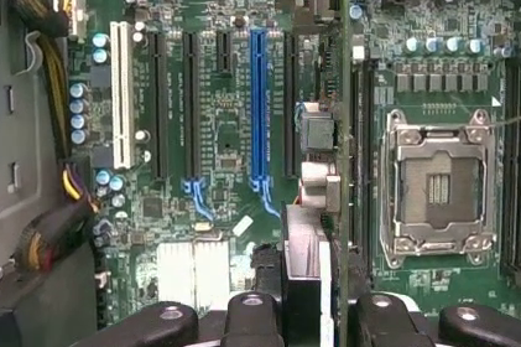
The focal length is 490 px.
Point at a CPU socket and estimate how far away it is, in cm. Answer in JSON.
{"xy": [434, 166], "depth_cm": 31.2}
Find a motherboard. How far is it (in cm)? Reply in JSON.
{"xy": [201, 94], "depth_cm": 30.1}
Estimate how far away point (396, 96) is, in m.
0.310
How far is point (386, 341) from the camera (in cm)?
9.0
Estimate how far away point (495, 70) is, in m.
0.314
